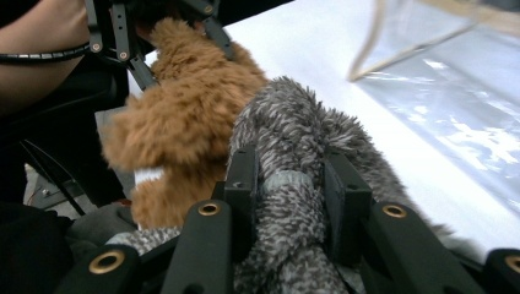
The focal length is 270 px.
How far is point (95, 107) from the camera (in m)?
0.400
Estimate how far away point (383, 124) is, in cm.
28.7
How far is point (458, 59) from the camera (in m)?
0.333
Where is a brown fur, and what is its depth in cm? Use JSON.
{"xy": [171, 131], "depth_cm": 16.3}
